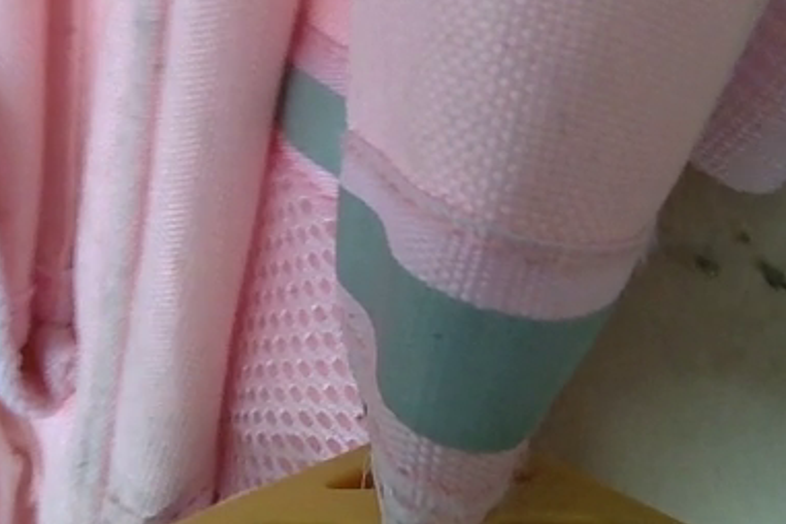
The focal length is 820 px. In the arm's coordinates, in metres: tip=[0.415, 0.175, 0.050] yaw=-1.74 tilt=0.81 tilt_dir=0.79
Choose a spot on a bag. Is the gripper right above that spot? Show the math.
Bag: pixel (258, 56)
Where the gripper would land: (590, 402)
Gap right in the picture ≈ -0.008 m
Gap up in the picture ≈ 0.047 m
Picture right, in the arm's axes = (cos(yaw), sin(yaw)) = (cos(-1.74), sin(-1.74)) = (-0.168, -0.986)
Picture up, in the arm's axes = (-sin(yaw), cos(yaw)) = (0.986, -0.168)
Move = gap right · picture right + gap up · picture up = -0.008 · (-0.168, -0.986) + 0.047 · (0.986, -0.168) = (0.048, 0.000) m
New position = tip + move = (0.415, 0.175) + (0.048, 0.000) = (0.463, 0.175) m
Distance to move = √(0.048² + 0.000²) = 0.048 m
Lined up (within 0.02 m)? 0.048 ≥ 0.02, so no
